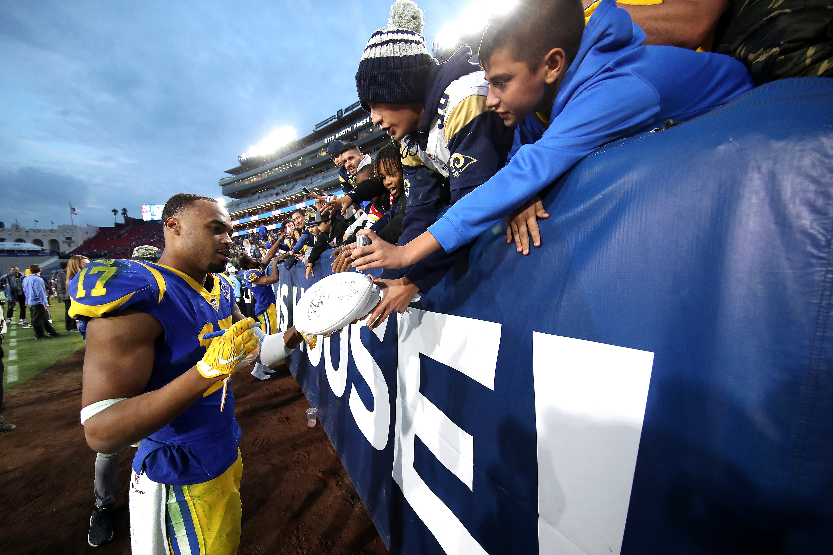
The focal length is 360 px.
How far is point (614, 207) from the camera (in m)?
0.622
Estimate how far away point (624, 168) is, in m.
0.610
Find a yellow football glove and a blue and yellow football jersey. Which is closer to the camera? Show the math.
Yellow football glove: at (230, 350), depth ~ 89.1 cm
Blue and yellow football jersey: at (172, 358), depth ~ 103.1 cm
Compare the depths: 89.1 < 103.1
Answer: yellow football glove
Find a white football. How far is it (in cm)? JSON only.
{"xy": [335, 303], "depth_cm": 84.9}
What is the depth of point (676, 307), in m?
0.553
